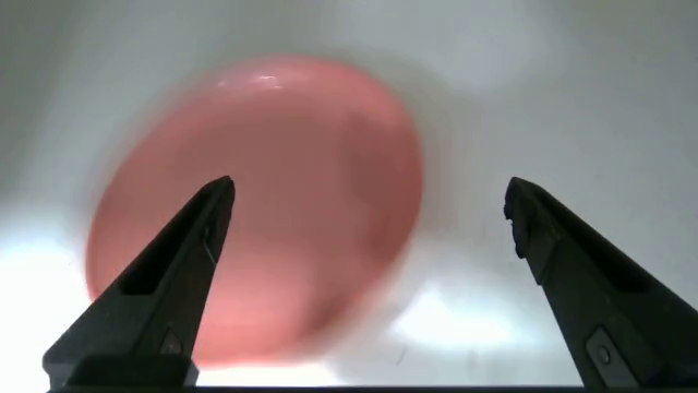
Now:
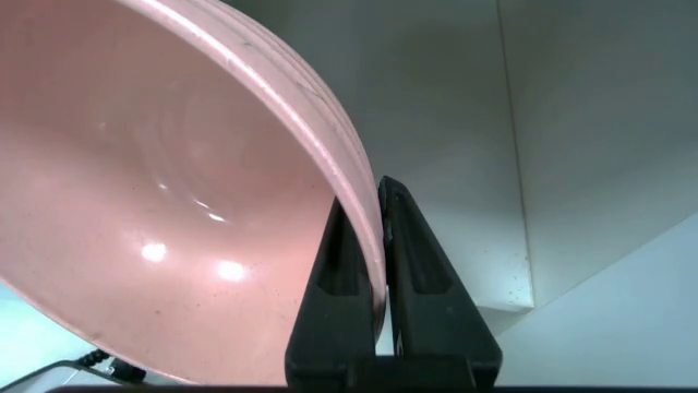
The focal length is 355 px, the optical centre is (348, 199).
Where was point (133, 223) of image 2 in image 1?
out of view
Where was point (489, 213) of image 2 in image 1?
out of view
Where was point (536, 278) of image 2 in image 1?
out of view
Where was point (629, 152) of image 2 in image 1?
out of view
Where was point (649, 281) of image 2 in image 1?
out of view
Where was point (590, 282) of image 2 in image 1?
out of view
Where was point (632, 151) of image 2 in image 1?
out of view
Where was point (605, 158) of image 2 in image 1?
out of view
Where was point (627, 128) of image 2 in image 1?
out of view
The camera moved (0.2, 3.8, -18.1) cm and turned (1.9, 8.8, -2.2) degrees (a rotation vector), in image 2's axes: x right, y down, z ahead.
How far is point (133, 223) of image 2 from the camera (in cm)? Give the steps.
Same point in image 1: out of view, so can't triangulate
Depth by eye ≈ 14.9 cm
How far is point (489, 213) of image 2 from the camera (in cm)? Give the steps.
Same point in image 1: out of view, so can't triangulate
Depth by eye ≈ 30.3 cm
